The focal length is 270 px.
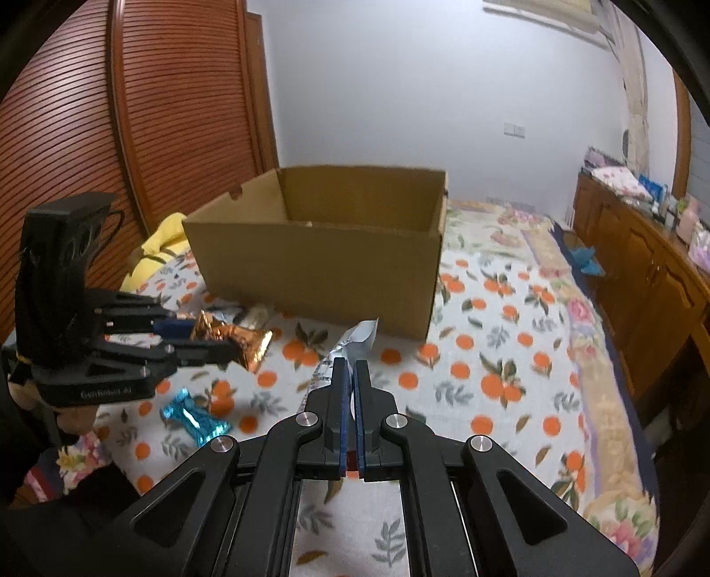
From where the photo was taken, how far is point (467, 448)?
0.062m

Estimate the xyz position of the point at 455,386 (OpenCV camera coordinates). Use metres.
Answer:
(0.099, 0.085, 0.229)

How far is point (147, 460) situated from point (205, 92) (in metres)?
1.236

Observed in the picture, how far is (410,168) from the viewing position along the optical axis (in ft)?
1.256

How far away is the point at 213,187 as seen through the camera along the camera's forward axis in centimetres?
101.1

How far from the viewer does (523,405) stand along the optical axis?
19.9 centimetres

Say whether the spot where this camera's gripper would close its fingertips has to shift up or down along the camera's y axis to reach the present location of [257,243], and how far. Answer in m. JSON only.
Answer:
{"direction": "up", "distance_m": 0.089}

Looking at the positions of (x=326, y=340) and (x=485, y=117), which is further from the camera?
(x=485, y=117)

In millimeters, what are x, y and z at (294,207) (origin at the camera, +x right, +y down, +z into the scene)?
(-101, -164, 493)

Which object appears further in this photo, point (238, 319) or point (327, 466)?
point (238, 319)

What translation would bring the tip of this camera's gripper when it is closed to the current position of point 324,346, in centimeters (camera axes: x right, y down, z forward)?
(-2.6, 1.8, 15.3)

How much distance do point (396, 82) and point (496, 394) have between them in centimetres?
211.1

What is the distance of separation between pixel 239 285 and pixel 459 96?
6.616 feet

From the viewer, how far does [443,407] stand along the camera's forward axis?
0.214 meters

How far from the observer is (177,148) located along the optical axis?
0.776m

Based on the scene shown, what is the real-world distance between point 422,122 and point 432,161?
1.045 feet

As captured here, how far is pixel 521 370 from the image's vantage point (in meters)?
0.228

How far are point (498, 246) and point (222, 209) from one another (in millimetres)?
993

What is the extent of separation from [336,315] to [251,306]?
0.399 ft

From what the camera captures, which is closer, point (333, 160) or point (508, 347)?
point (508, 347)

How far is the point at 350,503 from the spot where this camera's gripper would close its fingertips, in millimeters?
119

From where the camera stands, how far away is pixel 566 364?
21.8 centimetres

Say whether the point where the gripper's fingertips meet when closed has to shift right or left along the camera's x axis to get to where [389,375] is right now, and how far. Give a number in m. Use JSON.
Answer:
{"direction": "right", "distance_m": 0.038}

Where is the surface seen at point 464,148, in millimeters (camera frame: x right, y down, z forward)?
(865, -1084, 1691)

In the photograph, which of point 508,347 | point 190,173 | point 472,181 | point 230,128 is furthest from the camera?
point 472,181

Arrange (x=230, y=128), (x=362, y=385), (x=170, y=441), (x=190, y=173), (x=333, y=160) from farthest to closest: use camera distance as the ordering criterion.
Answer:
1. (x=333, y=160)
2. (x=230, y=128)
3. (x=190, y=173)
4. (x=170, y=441)
5. (x=362, y=385)

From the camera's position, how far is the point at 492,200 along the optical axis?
1.854 metres
